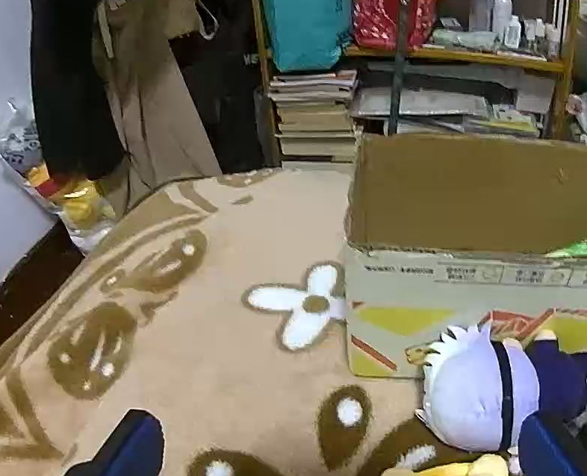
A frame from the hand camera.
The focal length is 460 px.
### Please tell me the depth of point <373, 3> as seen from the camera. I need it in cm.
It's roughly 86.6 cm from the lens.

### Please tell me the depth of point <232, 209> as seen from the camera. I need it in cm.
It's roughly 48.3 cm from the lens.

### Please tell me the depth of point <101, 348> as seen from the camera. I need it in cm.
It's roughly 35.6 cm from the lens.

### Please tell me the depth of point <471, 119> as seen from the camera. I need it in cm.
It's roughly 98.1 cm from the lens.

